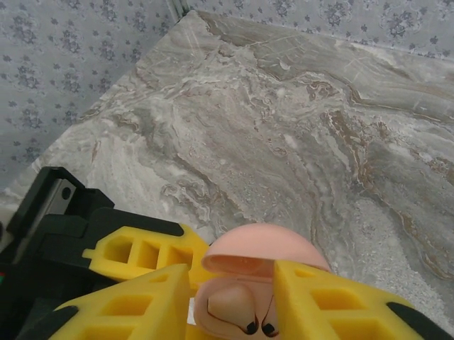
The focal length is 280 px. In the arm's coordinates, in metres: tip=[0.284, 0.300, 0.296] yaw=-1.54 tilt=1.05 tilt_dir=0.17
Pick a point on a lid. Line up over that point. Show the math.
Lid: pixel (246, 251)
Going straight down, the gripper lands at: (237, 281)
Gap right in the image ≈ 0.006 m
Gap up in the image ≈ 0.007 m
Image right, in the arm's axes = (cos(yaw), sin(yaw)) = (cos(-1.54), sin(-1.54)) = (0.031, -1.000)
Image up, in the arm's axes = (-sin(yaw), cos(yaw)) = (1.000, 0.031)
Move = gap right · image right + gap up · image up = 0.006 · (0.031, -1.000) + 0.007 · (1.000, 0.031) = (0.007, -0.006) m
Target = tip + move = (0.284, 0.300) + (0.007, -0.006) = (0.291, 0.294) m
Distance to move = √(0.007² + (-0.006)²) = 0.009 m
Already lined up (within 0.02 m)? 0.009 < 0.02, so yes
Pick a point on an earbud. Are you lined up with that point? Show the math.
Earbud: pixel (230, 304)
Going straight down, the gripper lands at: (237, 281)
Gap right in the image ≈ -0.002 m
Gap up in the image ≈ -0.008 m
Image right, in the arm's axes = (cos(yaw), sin(yaw)) = (cos(-1.54), sin(-1.54)) = (0.031, -1.000)
Image up, in the arm's axes = (-sin(yaw), cos(yaw)) = (1.000, 0.031)
Move = gap right · image right + gap up · image up = -0.002 · (0.031, -1.000) + (-0.008) · (1.000, 0.031) = (-0.008, 0.002) m
Target = tip + move = (0.284, 0.300) + (-0.008, 0.002) = (0.276, 0.302) m
Distance to move = √((-0.008)² + 0.002²) = 0.008 m
Lined up (within 0.02 m)? 0.008 < 0.02, so yes
